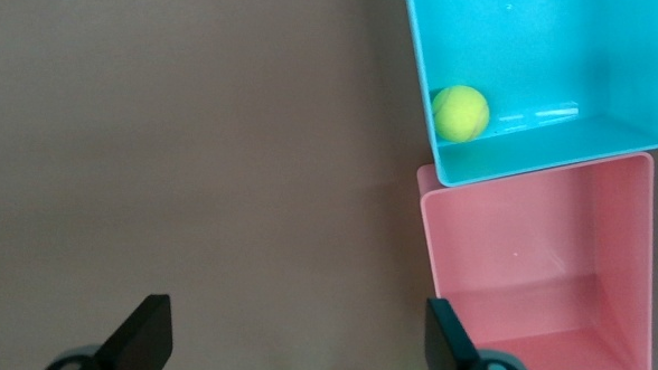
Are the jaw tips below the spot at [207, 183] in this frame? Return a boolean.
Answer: True.
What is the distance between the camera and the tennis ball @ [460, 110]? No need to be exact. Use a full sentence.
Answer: The estimated depth of the tennis ball @ [460, 110] from the camera is 0.48 m.
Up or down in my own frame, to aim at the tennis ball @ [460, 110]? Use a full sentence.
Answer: In the wrist camera frame, the gripper points at the tennis ball @ [460, 110] by going up.
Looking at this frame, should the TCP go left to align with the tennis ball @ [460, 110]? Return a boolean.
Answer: False
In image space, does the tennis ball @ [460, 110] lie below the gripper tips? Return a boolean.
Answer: False.
